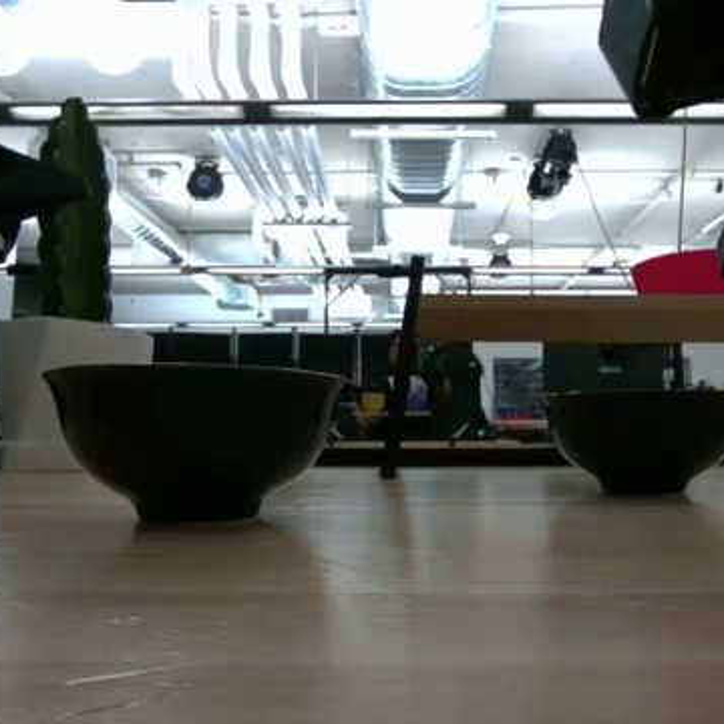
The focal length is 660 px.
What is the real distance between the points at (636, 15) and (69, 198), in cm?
35.1
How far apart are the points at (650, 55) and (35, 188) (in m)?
0.359
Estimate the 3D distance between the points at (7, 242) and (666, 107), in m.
0.462
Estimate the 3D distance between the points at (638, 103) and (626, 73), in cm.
0.9
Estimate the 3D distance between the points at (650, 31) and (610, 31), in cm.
2.5
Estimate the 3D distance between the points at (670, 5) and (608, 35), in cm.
3.0
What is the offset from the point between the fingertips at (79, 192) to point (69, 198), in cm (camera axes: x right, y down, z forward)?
-0.4, 0.5, -0.5
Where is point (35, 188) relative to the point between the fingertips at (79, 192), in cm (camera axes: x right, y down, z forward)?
-1.9, 0.1, -1.5
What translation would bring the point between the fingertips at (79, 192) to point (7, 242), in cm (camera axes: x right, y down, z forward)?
-8.7, 1.9, 6.9
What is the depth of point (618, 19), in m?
0.190
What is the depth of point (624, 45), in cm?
19.0
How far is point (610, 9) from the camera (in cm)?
19.3
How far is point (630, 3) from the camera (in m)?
0.179
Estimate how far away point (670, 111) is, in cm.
20.0
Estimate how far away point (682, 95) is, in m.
0.199
